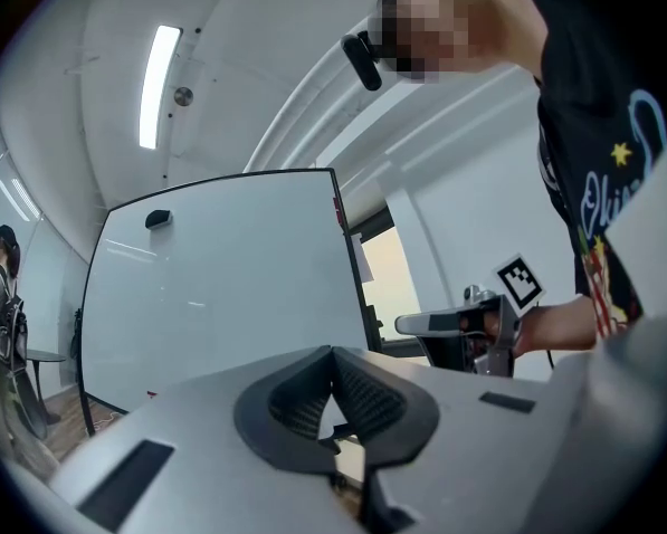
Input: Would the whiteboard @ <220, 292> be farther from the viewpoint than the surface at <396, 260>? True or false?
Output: false
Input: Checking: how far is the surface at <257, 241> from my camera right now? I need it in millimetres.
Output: 506 millimetres
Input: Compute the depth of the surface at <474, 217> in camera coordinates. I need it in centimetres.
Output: 53 centimetres
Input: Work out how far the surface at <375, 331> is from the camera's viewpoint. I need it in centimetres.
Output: 45 centimetres
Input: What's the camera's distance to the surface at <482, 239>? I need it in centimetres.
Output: 51 centimetres
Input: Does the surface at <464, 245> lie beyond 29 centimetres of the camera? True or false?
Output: true
